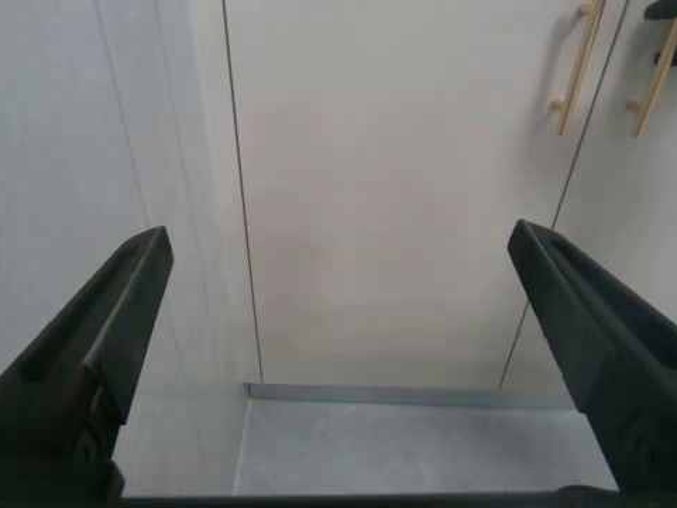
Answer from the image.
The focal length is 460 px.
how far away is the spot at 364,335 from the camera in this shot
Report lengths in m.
0.712

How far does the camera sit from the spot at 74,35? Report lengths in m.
0.233

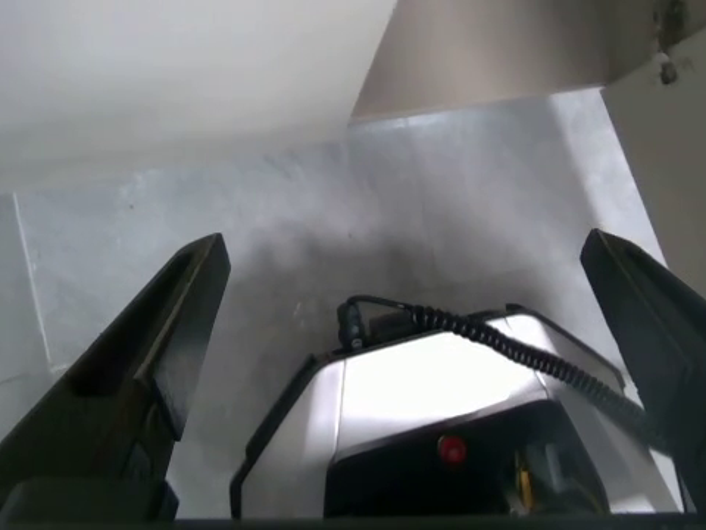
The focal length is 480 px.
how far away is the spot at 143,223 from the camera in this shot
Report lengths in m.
0.673

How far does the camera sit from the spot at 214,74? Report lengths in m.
0.351

